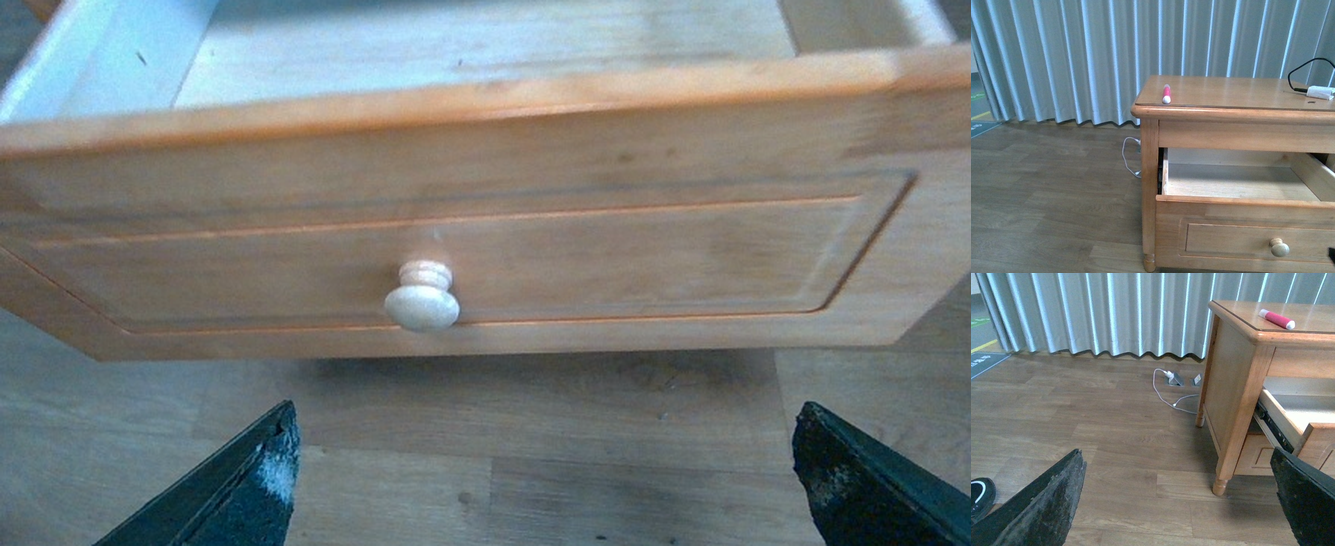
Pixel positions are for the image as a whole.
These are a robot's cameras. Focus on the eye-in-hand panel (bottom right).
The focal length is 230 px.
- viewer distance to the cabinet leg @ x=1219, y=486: 69 centimeters.
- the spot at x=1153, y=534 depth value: 61 centimeters.
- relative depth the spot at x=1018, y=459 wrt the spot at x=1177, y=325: -75 centimeters.
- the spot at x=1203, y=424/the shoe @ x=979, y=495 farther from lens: The spot at x=1203, y=424.
